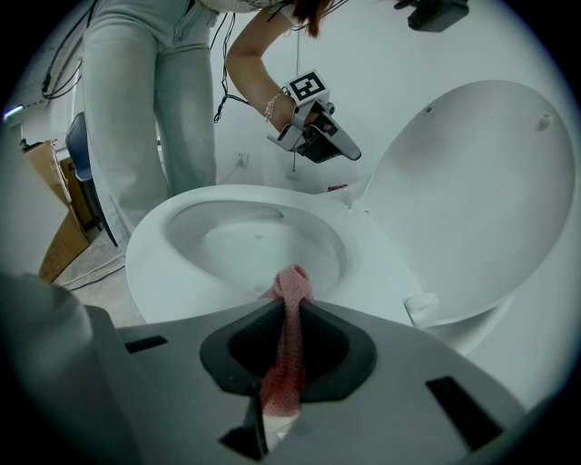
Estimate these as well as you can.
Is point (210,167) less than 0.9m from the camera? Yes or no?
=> Yes
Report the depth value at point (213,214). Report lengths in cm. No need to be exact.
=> 28
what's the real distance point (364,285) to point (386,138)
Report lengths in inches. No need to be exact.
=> 37
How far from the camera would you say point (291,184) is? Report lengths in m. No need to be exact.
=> 0.83
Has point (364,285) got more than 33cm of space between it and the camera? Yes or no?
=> No
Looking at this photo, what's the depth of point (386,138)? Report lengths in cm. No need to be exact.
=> 63
